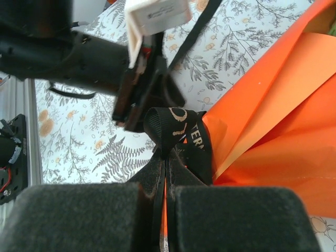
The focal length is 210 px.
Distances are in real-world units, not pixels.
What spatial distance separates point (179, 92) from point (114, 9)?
36.6 cm

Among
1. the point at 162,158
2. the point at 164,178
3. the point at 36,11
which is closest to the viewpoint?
the point at 164,178

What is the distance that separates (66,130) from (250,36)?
365 mm

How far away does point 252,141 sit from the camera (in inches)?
7.51

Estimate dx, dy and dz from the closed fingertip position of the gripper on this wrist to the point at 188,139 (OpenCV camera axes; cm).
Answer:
(2.3, -0.4, 7.5)

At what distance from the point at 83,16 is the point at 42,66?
49.1 cm

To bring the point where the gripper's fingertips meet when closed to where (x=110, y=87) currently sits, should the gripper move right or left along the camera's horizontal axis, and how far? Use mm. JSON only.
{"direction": "left", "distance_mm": 58}

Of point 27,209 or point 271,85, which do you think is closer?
point 27,209

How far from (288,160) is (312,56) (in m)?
0.110

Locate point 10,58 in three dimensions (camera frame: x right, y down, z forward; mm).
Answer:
(-134, -57, 173)

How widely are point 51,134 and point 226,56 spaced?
1.200 ft

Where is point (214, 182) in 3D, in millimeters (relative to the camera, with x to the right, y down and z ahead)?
(45, 56, 202)

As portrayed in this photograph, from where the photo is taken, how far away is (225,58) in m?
0.314

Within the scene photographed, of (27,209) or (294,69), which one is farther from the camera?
(294,69)

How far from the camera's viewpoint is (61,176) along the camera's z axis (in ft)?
1.180

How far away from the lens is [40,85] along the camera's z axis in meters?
0.518

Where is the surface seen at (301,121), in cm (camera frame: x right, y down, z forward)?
(11.8, -0.4, 18.3)

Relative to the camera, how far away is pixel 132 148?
31.9cm

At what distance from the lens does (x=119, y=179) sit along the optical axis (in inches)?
12.10

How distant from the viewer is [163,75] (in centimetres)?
18.9

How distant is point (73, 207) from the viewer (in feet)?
0.105

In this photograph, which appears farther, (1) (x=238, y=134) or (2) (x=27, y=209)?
(1) (x=238, y=134)

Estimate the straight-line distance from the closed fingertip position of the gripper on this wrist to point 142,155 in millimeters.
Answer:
165

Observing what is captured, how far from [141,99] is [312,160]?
157 mm

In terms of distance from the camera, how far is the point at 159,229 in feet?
0.199

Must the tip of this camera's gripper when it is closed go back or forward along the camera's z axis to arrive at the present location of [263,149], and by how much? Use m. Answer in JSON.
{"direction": "forward", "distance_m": 0.034}

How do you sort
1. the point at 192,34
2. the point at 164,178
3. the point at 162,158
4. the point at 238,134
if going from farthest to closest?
the point at 192,34, the point at 238,134, the point at 162,158, the point at 164,178
